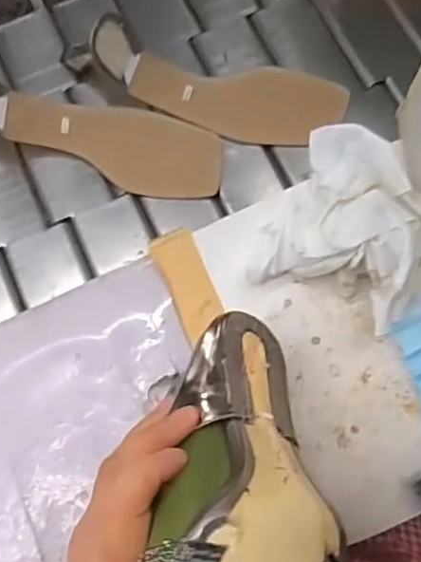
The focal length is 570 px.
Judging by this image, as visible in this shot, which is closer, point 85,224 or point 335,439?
point 335,439

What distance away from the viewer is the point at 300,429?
393 millimetres

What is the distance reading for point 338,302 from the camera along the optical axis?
16.55 inches

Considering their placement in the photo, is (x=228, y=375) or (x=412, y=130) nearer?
(x=228, y=375)

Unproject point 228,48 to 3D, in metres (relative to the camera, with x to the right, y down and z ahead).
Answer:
(0.018, -0.223, 0.571)

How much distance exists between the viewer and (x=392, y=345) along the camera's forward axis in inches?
16.07

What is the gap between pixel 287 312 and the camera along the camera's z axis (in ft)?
1.373

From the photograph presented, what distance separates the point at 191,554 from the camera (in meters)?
0.209

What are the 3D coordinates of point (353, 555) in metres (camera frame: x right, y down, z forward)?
(0.129, 0.249, 0.495)

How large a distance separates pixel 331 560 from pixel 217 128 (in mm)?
396

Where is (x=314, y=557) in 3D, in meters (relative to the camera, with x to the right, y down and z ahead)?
(0.045, 0.119, 0.236)

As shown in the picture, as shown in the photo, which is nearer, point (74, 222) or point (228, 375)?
point (228, 375)

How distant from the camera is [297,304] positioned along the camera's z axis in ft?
1.381

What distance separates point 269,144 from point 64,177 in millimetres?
188

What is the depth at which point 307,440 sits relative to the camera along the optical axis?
0.390 metres

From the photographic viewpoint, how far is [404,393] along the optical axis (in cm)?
39.6

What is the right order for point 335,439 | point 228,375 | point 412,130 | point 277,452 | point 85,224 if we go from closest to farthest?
point 277,452, point 228,375, point 335,439, point 412,130, point 85,224

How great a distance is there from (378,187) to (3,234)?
319 mm

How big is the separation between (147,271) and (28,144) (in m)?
0.175

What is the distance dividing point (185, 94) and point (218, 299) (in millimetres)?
217

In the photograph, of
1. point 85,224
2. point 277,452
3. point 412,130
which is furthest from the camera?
point 85,224

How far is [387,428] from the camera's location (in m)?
0.387

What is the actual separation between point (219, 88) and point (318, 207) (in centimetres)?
18.0
